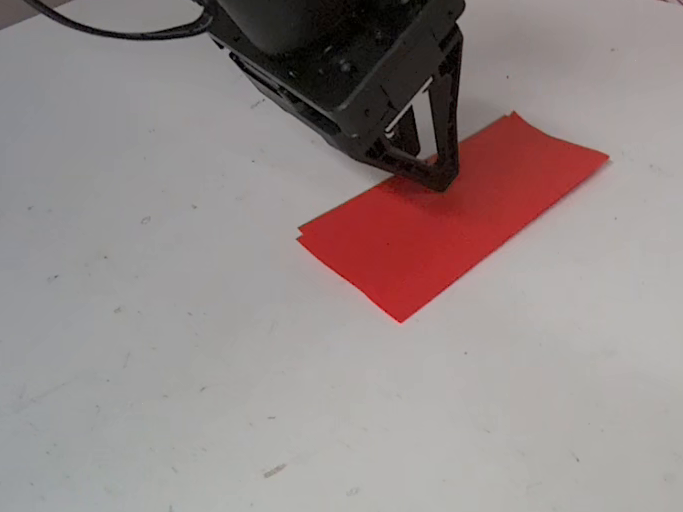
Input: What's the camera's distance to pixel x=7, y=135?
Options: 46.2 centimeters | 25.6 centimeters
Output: 46.2 centimeters
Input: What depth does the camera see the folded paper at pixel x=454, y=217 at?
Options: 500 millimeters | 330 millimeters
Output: 330 millimeters
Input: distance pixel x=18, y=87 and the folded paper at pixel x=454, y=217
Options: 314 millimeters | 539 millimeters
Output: 314 millimeters
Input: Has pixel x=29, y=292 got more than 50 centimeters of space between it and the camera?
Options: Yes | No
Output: No
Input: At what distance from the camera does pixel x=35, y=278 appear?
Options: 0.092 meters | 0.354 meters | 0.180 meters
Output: 0.354 meters
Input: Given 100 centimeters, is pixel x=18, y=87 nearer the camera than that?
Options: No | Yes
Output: Yes
